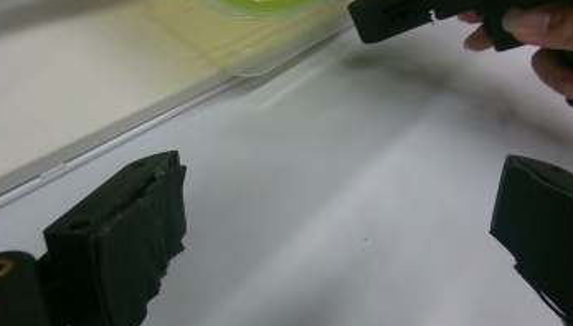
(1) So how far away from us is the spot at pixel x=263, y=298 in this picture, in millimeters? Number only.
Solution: 140
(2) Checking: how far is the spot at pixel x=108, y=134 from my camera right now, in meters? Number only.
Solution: 0.161
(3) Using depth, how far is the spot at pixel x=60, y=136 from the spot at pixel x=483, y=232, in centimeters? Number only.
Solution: 20.0
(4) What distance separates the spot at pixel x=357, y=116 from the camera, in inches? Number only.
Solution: 8.3
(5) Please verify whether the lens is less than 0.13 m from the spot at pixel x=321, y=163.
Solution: no
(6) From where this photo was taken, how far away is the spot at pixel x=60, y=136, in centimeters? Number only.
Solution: 15.1
